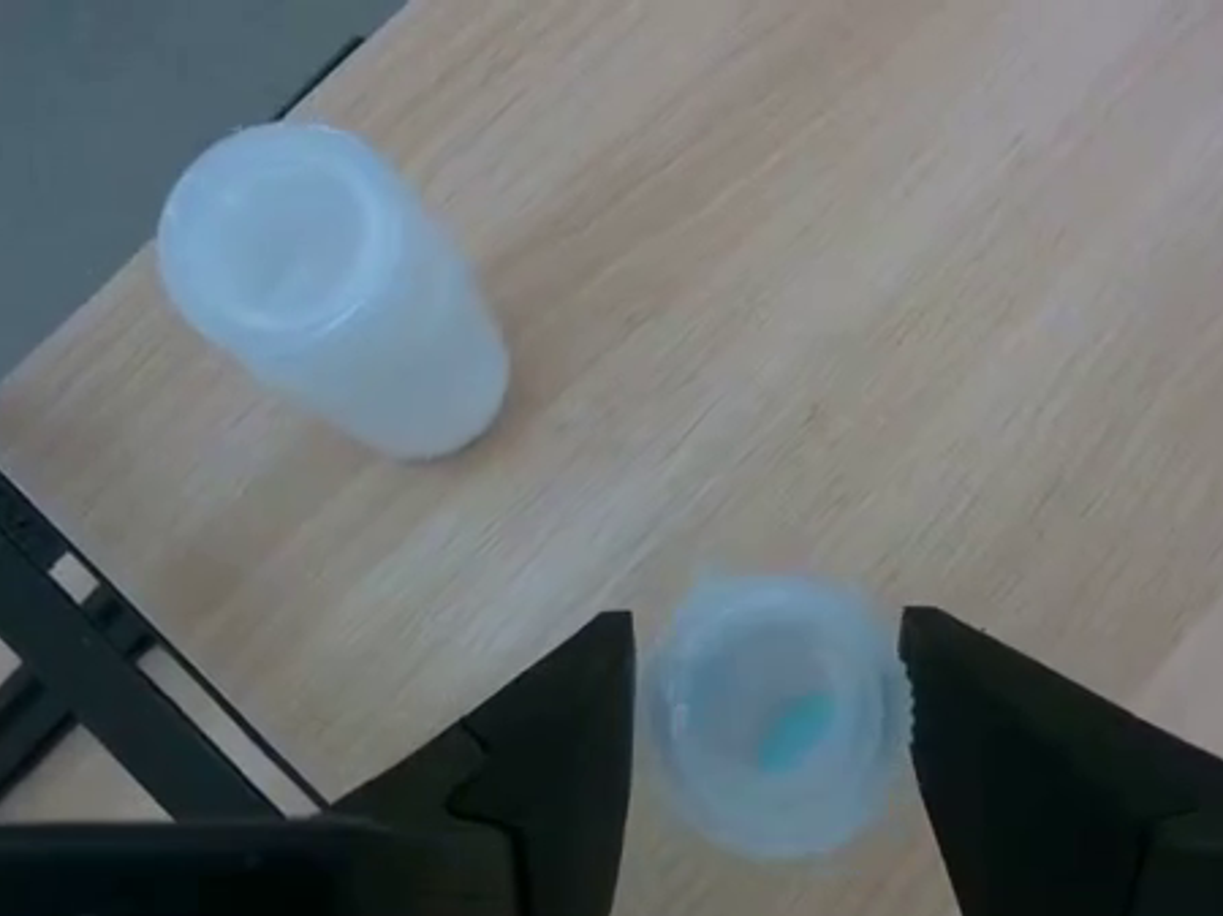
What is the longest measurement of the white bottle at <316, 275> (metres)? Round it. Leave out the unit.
0.06
